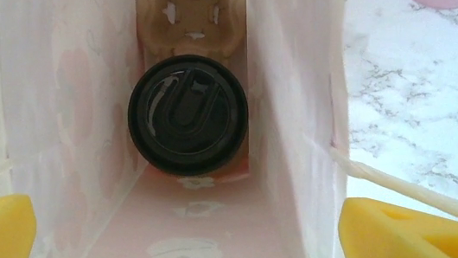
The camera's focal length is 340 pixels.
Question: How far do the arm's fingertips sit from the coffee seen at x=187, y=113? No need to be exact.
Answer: approx. 0.15 meters

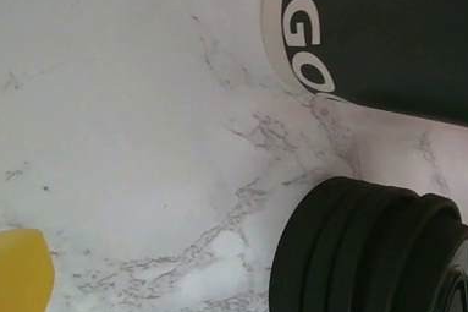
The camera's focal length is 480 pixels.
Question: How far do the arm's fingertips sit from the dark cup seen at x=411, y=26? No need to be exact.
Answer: approx. 0.08 meters

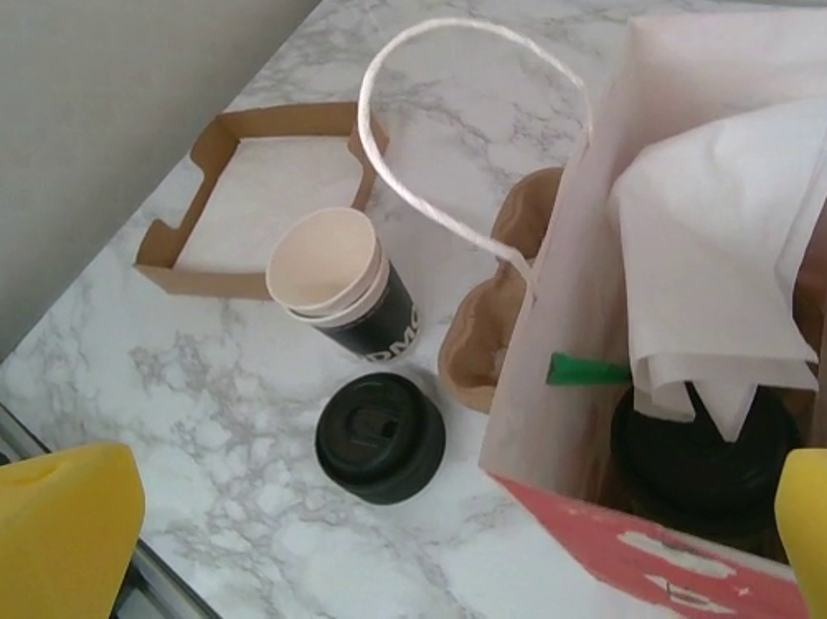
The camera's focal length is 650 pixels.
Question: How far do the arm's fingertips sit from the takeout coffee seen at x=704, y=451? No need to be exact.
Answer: approx. 0.24 meters

